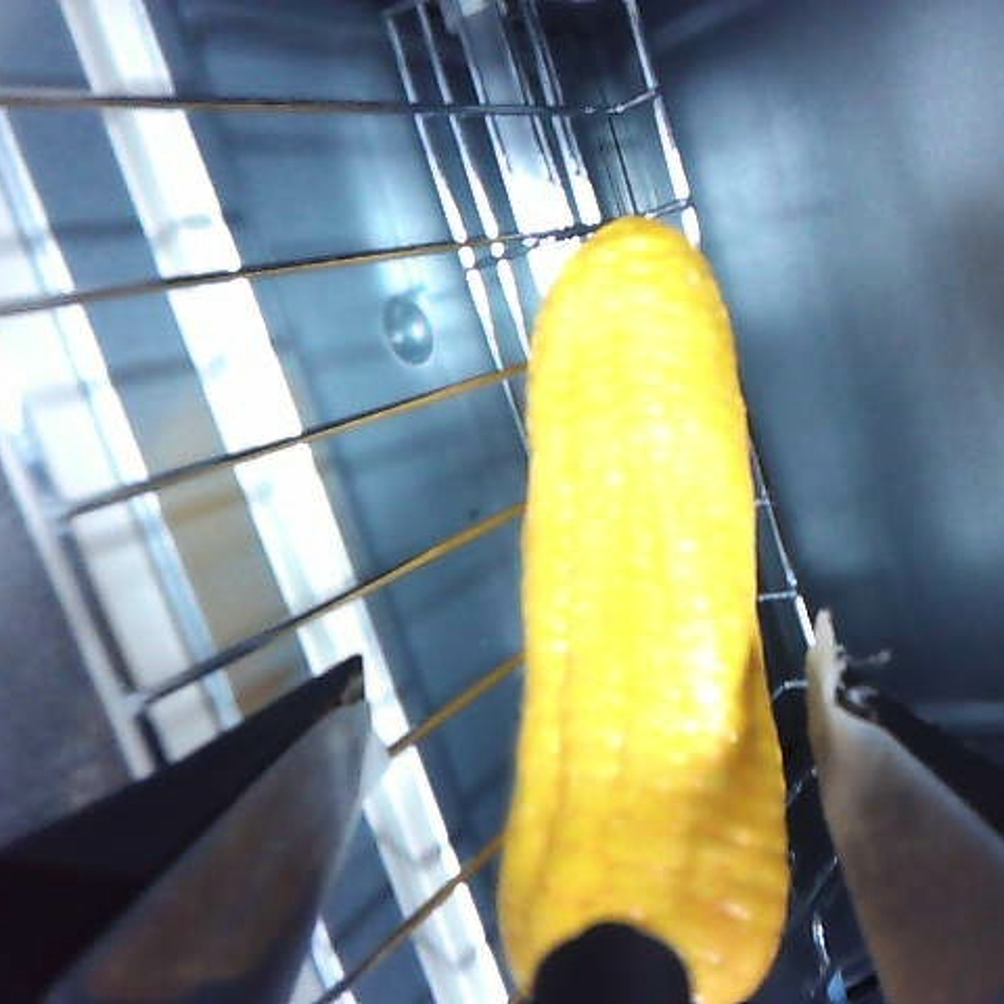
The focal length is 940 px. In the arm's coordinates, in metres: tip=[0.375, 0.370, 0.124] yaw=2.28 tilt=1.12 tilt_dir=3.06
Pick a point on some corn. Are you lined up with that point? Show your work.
Corn: pixel (645, 628)
Going straight down, the gripper lands at: (581, 682)
Offset right in the picture ≈ 0.005 m
Offset up in the picture ≈ 0.007 m
Picture right, in the arm's axes = (cos(yaw), sin(yaw)) = (cos(2.28), sin(2.28)) = (-0.651, 0.759)
Picture up, in the arm's axes = (-sin(yaw), cos(yaw)) = (-0.759, -0.651)
Move = offset right * picture right + offset up * picture up = 0.005 * (-0.651, 0.759) + 0.007 * (-0.759, -0.651) = (-0.009, -0.001) m
New position = tip + move = (0.375, 0.370) + (-0.009, -0.001) = (0.366, 0.369) m
Distance to move = sqrt((-0.009)^2 + (-0.001)^2) = 0.009 m
Lined up (within 0.02 m)? 0.009 < 0.02, so yes
